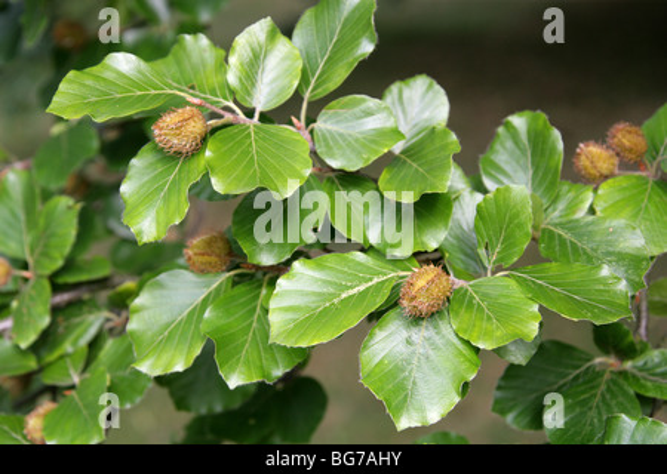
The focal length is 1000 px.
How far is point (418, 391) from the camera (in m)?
0.366
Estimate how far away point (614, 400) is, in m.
0.429
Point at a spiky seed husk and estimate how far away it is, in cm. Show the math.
Pixel: (426, 291)
Edges: (403, 310), (445, 273)
Span in pixels = sqrt((445 - 403)^2 + (310 - 273)^2) = 56 px
Actual span ≈ 2.1 cm
Depth = focal length * actual span / span in pixels = 1000 * 2.1 / 56 = 37.5 cm
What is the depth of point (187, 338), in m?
0.414
